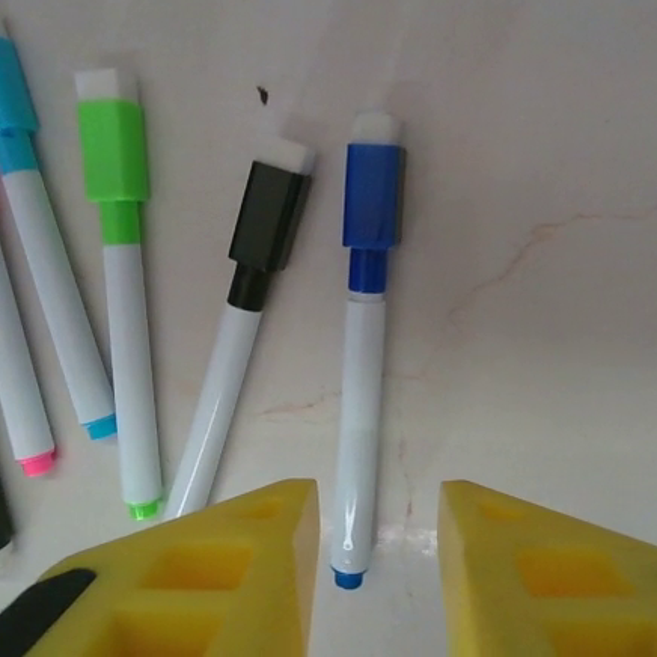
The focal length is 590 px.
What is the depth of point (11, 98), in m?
0.149
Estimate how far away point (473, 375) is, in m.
0.142
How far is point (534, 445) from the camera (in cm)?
14.1
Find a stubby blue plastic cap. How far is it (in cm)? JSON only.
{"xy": [345, 580], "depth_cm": 15.1}
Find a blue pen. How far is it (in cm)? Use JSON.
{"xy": [375, 155], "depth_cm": 12.9}
